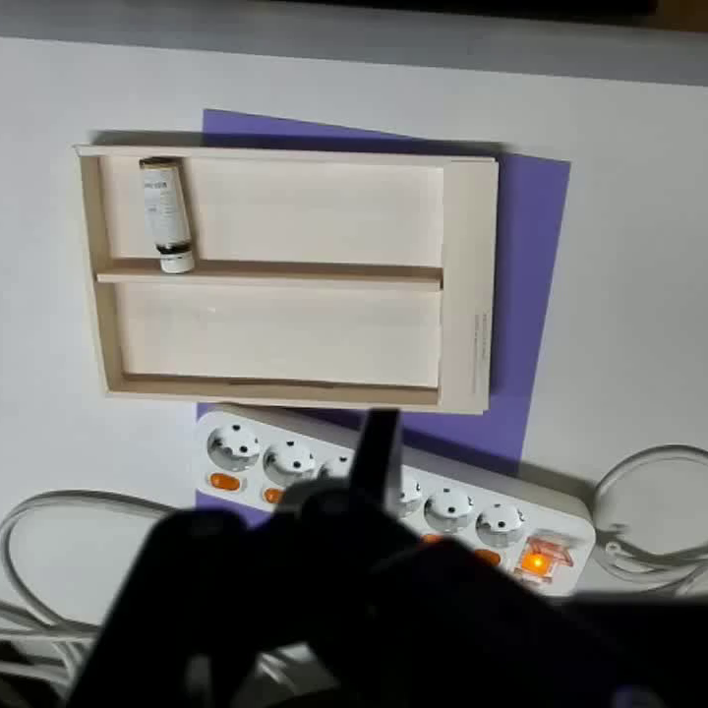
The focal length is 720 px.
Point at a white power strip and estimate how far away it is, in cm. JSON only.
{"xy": [473, 496], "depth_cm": 55.1}
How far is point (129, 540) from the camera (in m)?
0.599
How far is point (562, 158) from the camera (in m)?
0.508
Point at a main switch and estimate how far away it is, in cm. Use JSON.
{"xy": [538, 562], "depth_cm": 56.9}
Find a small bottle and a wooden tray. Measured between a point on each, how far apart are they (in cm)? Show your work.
Small bottle: pixel (167, 202), depth: about 49.8 cm
Wooden tray: pixel (468, 294), depth: about 52.7 cm
Offset across the image: about 21.6 cm
Depth offset = 52.7 - 49.8 = 2.9 cm
Straight-line distance = sqrt(offset across the image^2 + depth offset^2) = sqrt(21.6^2 + 2.9^2) = 21.8 cm
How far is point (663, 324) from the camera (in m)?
0.548
